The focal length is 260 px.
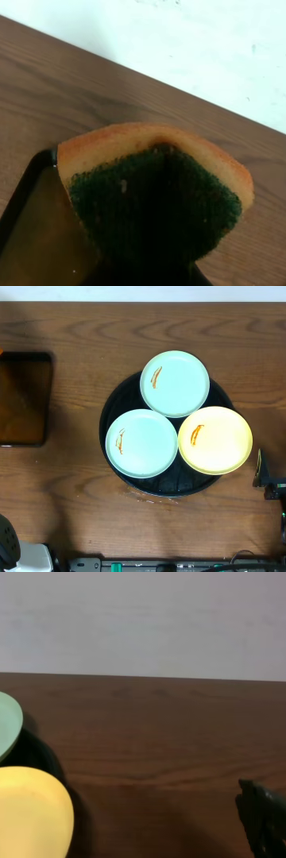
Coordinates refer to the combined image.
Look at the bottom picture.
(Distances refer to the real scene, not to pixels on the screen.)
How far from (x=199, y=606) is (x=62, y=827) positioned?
0.504m

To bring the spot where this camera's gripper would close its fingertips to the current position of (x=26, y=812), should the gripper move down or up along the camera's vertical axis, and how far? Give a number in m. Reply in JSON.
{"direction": "down", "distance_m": 0.061}

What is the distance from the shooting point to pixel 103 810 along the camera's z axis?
0.284m

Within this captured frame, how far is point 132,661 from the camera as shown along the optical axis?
1.974 feet

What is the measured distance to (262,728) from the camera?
472 millimetres

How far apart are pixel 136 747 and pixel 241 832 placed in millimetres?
170

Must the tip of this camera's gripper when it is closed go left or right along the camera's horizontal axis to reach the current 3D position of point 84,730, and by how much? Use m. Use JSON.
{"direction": "left", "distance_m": 0.081}

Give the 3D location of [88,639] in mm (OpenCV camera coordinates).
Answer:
(-121, -167, 562)

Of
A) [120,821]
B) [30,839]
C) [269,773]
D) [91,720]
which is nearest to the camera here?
[30,839]

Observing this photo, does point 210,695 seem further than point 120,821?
Yes

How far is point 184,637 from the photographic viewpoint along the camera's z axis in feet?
1.921

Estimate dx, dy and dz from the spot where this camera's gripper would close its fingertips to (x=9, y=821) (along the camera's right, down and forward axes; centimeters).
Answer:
(-11.5, 7.0, 14.1)

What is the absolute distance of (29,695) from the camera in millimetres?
492

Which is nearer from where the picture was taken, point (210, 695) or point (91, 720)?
point (91, 720)

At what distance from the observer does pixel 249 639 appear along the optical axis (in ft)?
1.987

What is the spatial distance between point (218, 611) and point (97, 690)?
30.2cm

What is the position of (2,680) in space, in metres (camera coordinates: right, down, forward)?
(-0.318, -0.078, 0.543)

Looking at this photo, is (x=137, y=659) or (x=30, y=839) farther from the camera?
(x=137, y=659)

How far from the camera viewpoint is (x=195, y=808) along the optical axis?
0.305 metres

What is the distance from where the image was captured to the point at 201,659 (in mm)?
619

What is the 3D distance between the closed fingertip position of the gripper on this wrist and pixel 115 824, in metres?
0.197

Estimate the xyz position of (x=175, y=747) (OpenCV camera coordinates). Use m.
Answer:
(0.048, 0.049, 0.399)

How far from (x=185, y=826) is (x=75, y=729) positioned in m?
0.221

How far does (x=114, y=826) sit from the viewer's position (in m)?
0.270

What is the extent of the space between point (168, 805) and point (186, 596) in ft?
1.395

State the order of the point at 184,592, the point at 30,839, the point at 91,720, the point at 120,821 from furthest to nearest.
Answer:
the point at 184,592
the point at 91,720
the point at 120,821
the point at 30,839

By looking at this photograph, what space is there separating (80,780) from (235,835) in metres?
0.181
